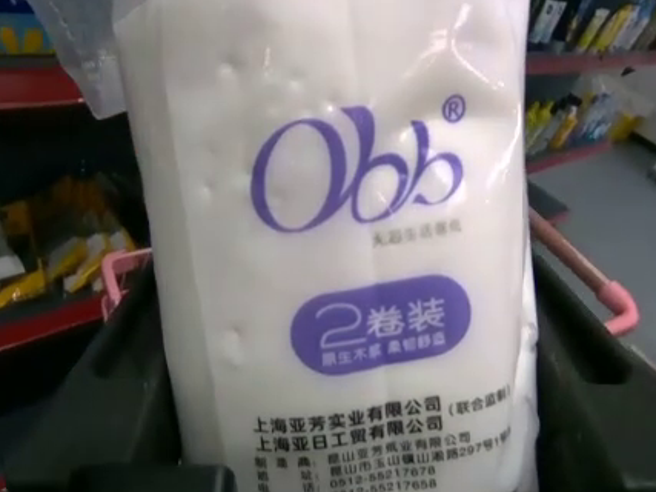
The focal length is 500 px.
Q1. Roughly how far is the spot at x=22, y=279 from the spot at x=89, y=239 in the actual scene (cm)? Roughly is fine.
A1. ~12cm

Q2. Roughly how far is the spot at x=80, y=262 from the spot at x=586, y=51 in the actual scene (cm)? Roughly is fine.
A2. ~155cm

Q3. Roughly how far is the spot at x=11, y=205 from the spot at x=34, y=31 in the actual scene (cm)? Roughly is fine.
A3. ~47cm

